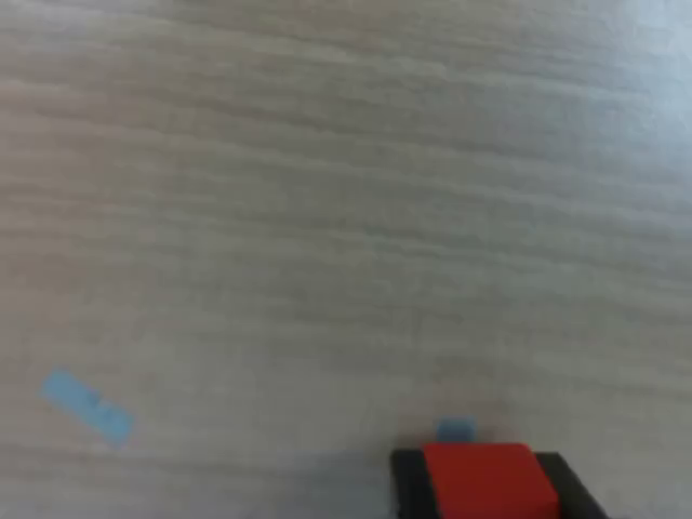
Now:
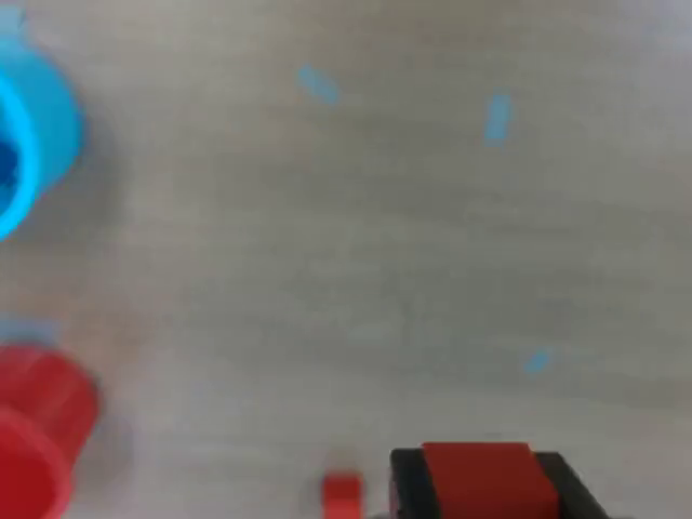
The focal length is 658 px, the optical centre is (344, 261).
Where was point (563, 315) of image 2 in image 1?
out of view
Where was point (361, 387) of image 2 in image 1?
out of view
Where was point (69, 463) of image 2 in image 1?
out of view
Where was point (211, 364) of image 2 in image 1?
out of view
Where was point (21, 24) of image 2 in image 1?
out of view
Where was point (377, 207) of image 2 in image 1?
out of view
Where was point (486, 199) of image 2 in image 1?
out of view
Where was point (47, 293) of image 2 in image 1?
out of view
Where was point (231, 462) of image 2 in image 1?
out of view
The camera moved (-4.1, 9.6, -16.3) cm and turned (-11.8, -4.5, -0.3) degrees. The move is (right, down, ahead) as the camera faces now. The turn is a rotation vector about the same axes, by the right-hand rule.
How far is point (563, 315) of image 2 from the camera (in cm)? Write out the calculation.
Match in image 1: out of view, so can't triangulate
Estimated depth ~ 38.9 cm
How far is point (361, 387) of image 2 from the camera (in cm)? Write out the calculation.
Match in image 1: out of view, so can't triangulate
Estimated depth ~ 41.0 cm
